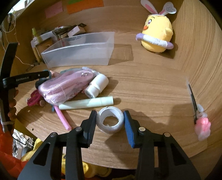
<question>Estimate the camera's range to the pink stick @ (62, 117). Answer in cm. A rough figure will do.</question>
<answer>13 cm</answer>
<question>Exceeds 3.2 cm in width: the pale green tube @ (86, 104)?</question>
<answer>no</answer>
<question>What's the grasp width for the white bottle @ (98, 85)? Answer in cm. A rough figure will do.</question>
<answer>3 cm</answer>
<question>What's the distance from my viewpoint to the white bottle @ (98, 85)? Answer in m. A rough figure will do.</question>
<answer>0.16 m</answer>
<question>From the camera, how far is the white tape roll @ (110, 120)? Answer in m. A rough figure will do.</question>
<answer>0.14 m</answer>
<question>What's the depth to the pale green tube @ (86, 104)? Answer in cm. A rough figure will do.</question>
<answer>15 cm</answer>
